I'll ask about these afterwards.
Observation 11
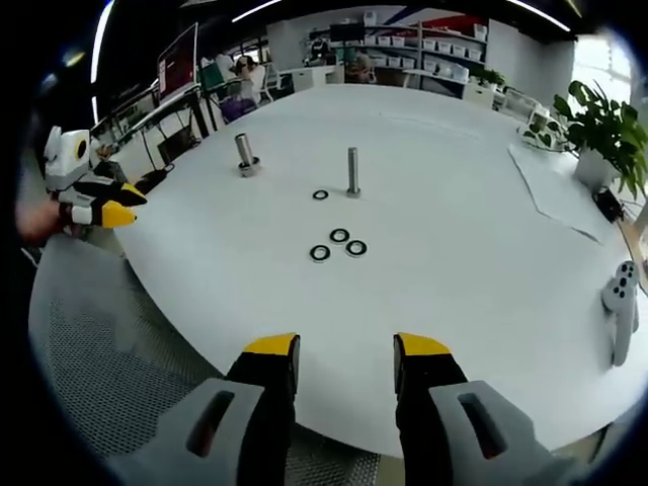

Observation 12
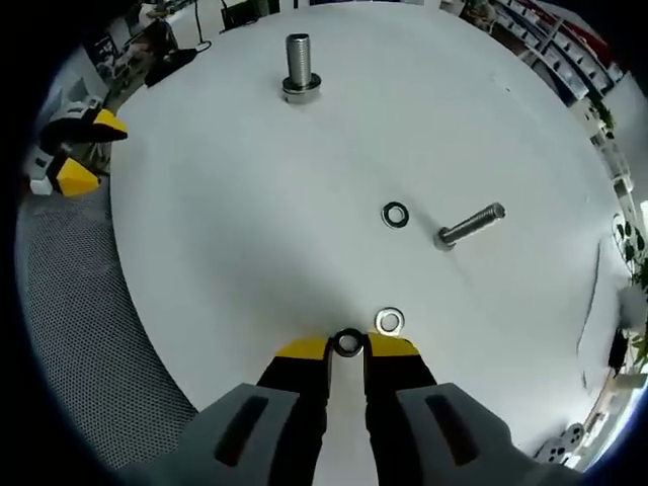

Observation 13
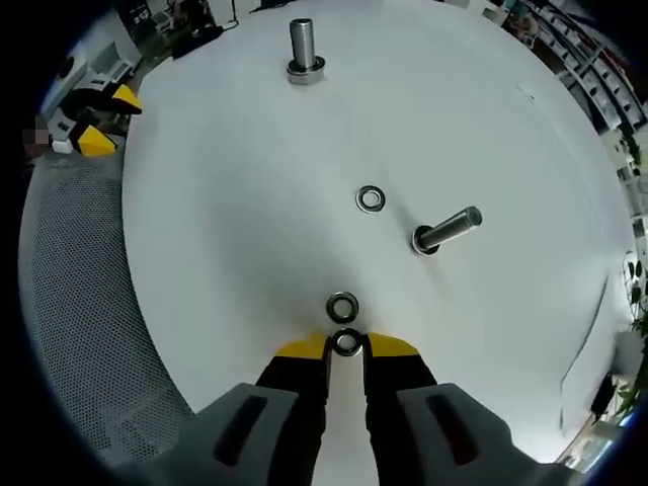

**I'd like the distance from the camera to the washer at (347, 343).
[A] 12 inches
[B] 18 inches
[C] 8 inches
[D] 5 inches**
[D] 5 inches

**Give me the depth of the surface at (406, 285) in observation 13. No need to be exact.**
5 inches.

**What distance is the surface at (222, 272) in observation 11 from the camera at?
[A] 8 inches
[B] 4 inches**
[A] 8 inches

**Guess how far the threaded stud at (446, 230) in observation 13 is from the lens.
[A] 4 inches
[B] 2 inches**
[A] 4 inches

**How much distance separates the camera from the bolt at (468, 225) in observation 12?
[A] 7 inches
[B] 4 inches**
[B] 4 inches

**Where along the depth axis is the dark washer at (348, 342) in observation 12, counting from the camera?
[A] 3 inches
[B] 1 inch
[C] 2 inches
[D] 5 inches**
[D] 5 inches

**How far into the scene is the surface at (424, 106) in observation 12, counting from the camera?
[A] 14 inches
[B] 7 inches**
[B] 7 inches

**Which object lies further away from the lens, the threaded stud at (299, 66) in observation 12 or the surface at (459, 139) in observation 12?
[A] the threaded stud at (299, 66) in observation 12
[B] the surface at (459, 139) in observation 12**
[B] the surface at (459, 139) in observation 12

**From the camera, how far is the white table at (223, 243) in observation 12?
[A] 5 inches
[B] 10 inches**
[A] 5 inches

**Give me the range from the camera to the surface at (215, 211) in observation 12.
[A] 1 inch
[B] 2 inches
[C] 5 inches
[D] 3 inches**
[C] 5 inches

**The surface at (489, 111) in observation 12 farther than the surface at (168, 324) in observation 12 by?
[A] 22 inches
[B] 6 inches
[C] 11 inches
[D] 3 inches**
[D] 3 inches

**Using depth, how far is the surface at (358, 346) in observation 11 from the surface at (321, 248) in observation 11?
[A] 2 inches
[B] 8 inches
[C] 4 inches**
[C] 4 inches

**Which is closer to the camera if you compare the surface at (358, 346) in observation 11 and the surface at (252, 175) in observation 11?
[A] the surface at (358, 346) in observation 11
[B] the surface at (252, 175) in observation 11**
[A] the surface at (358, 346) in observation 11

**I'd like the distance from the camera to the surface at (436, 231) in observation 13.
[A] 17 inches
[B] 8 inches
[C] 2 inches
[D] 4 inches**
[D] 4 inches

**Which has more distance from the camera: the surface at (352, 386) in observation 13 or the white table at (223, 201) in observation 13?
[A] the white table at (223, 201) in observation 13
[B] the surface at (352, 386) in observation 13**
[A] the white table at (223, 201) in observation 13

